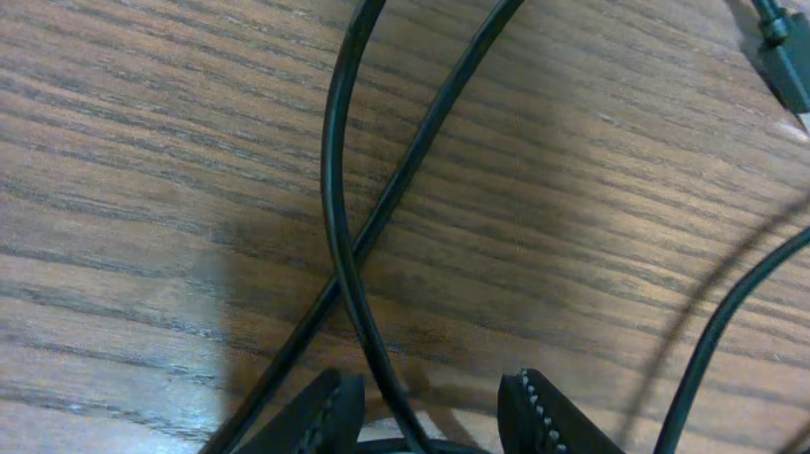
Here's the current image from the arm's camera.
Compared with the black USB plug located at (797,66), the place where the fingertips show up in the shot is lower.
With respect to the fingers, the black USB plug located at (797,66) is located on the right.
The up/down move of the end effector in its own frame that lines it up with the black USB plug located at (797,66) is 6.2 cm up.
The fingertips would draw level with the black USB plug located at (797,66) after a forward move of 7.3 cm.
